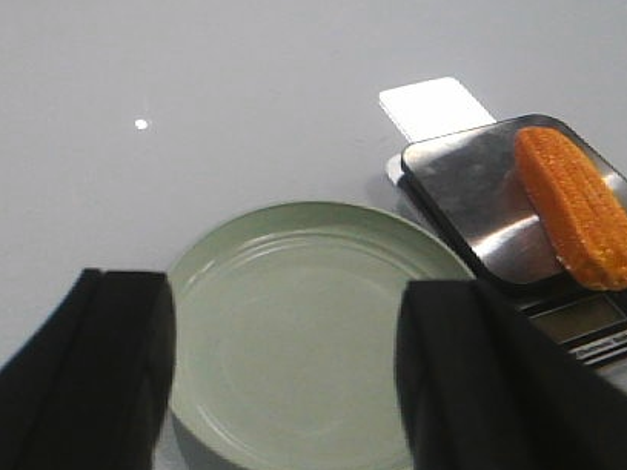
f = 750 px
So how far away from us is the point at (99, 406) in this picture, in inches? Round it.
approx. 3in
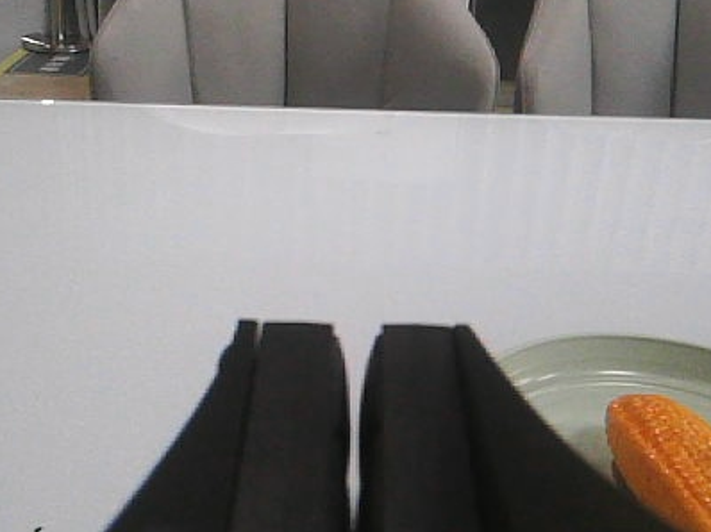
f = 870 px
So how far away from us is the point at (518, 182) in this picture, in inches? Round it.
approx. 29in
